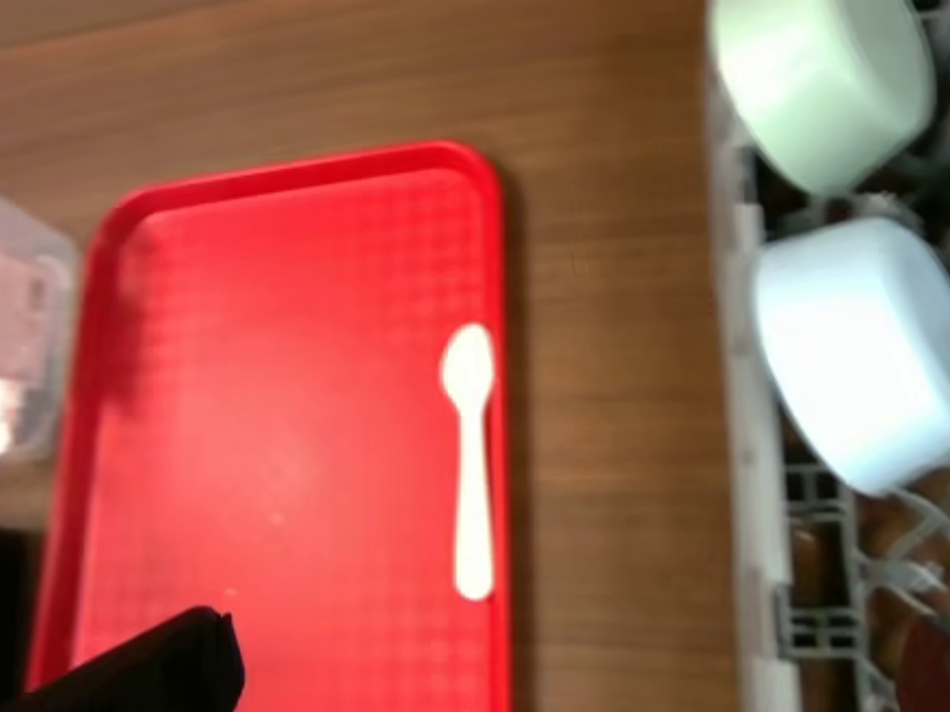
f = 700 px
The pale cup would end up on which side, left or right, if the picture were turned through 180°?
left
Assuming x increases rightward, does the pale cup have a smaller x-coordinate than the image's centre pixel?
no
